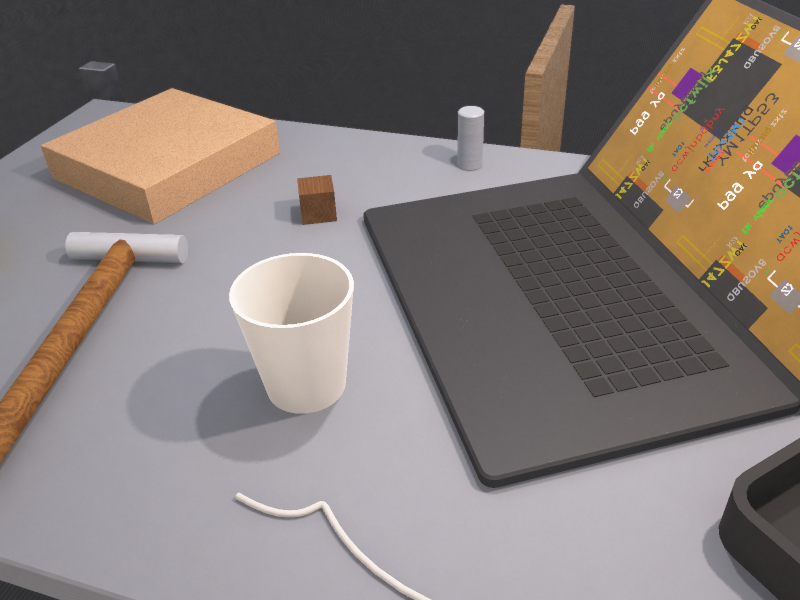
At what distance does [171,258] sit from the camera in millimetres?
719

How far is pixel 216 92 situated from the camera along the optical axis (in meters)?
3.478

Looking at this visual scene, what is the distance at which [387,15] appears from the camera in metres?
4.257

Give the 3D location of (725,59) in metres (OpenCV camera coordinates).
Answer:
(0.296, -0.219, 0.697)

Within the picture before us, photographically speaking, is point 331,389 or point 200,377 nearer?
point 331,389

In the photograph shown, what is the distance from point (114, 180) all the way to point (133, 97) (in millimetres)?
2935

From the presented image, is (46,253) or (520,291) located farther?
(46,253)

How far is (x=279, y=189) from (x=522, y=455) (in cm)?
44.8

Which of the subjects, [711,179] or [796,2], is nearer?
[711,179]

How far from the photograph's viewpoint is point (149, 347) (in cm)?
63.6

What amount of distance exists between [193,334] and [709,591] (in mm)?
431

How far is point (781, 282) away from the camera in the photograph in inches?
23.03

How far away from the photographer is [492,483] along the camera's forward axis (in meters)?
0.505

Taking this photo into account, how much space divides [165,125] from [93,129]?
0.082m

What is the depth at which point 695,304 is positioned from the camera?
2.087 feet

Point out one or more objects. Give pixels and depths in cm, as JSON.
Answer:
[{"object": "cup", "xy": [300, 350], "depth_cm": 51.9}]

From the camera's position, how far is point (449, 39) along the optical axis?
3.918m

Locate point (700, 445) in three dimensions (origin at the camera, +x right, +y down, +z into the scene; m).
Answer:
(0.209, 0.101, 0.532)
